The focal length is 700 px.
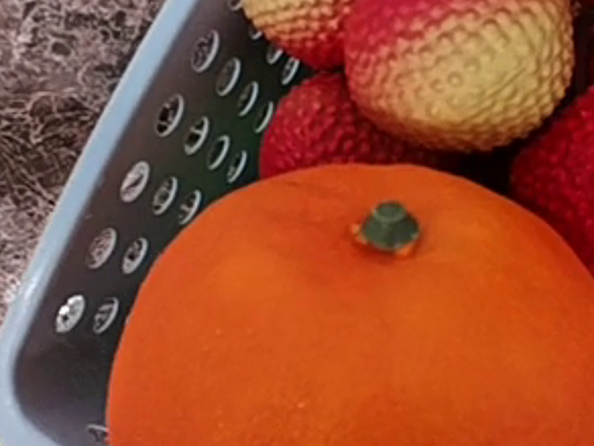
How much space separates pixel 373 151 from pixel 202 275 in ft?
0.153

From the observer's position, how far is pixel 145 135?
0.132 metres

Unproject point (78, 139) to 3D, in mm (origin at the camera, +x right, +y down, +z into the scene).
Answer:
(-71, -26, 217)

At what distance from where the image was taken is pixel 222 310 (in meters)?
0.079

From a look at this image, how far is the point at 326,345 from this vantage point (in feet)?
0.235

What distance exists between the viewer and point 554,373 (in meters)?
0.071

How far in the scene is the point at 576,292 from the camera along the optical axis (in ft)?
0.257

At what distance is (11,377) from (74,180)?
39 millimetres

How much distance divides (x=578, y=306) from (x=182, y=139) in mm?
95

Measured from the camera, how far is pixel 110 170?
0.127 m

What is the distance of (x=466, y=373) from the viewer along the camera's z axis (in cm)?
6.9

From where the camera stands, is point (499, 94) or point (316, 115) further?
point (316, 115)

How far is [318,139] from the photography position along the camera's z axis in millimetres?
121

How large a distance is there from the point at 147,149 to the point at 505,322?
0.085m

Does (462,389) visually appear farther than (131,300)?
No

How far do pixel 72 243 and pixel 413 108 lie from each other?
6.7cm

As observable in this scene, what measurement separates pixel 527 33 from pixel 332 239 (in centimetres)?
4.0

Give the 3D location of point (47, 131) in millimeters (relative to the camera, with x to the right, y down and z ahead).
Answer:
(-83, -29, 220)

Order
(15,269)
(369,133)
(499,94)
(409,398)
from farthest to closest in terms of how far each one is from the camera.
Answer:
1. (15,269)
2. (369,133)
3. (499,94)
4. (409,398)

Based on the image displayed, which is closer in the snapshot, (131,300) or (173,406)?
(173,406)

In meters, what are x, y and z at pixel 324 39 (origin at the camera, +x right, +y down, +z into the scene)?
(0.005, -0.034, 0.125)

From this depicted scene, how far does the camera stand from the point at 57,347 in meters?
0.134

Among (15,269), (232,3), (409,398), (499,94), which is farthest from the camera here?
(15,269)
